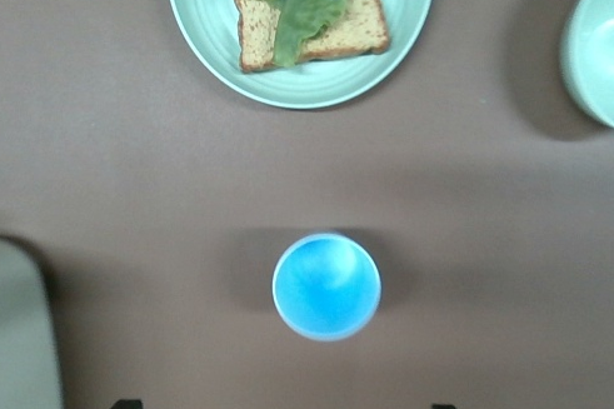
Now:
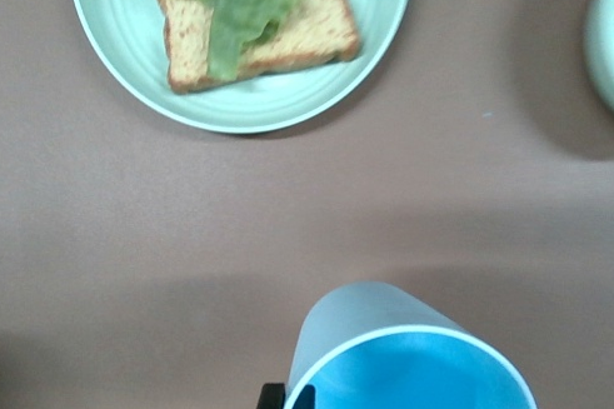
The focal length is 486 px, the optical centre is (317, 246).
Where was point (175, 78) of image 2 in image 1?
[246, 62]
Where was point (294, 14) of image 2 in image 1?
[340, 17]
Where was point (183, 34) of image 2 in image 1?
[253, 27]
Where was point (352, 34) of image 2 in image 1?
[384, 35]
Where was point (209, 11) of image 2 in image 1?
[274, 11]
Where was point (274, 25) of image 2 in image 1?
[326, 26]
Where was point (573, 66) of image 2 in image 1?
[551, 66]
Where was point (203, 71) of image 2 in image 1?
[268, 58]
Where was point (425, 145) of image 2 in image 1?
[433, 122]
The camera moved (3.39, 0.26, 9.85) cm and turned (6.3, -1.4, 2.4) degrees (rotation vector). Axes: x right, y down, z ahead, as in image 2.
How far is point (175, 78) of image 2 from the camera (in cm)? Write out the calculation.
Match in image 1: (246, 62)
Lens distortion: small
With the camera's turn undone = (246, 62) rotated by (-6.3, 1.4, -2.4) degrees = (254, 124)
Disparity in x = 254 - 175 = 79 px
Pixels from centre = 254 - 317 = -63 px
Depth = (focal length × move right - pixels from centre × move ahead) / disparity = (486 × 3.39 - (-63) × 9.85) / 79 = (1647.54 - (-620.55)) / 79 = 2268.09 / 79 = 28.7 cm
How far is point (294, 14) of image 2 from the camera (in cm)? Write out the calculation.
Match in image 1: (340, 17)
Lens distortion: small
With the camera's turn undone = (340, 17) rotated by (-6.3, 1.4, -2.4) degrees = (343, 78)
Disparity in y = 78 - 14 = 64 px
Pixels from centre = 78 - 246 = -168 px
Depth = (focal length × move down - pixels from centre × move ahead) / disparity = (486 × 0.26 - (-168) × 9.85) / 64 = (126.36 - (-1654.8)) / 64 = 1781.16 / 64 = 27.8 cm
